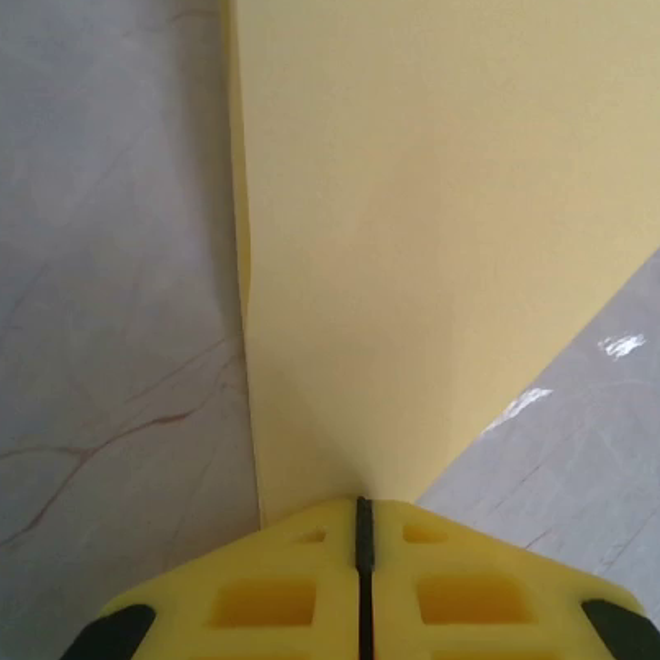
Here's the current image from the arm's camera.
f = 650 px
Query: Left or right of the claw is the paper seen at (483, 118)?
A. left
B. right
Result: B
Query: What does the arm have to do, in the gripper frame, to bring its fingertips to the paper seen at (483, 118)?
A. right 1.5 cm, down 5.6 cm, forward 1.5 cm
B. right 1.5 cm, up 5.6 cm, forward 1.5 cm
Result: B
